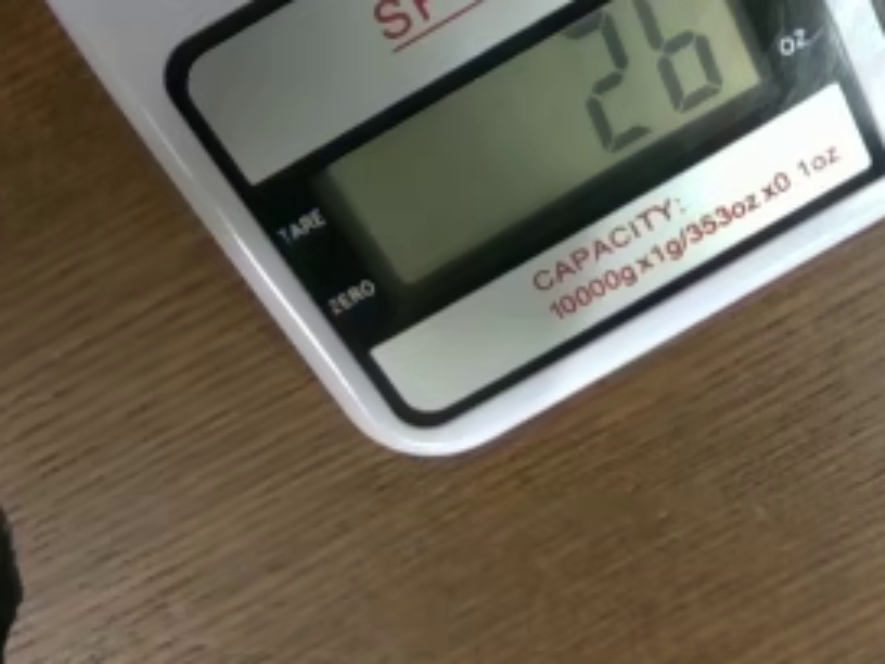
Say right or left: which way should the display move to be centred horizontally in this photo?
left

In terms of width, is the display larger than 0.028 m? Write 1 for yes and 0 for no.
0

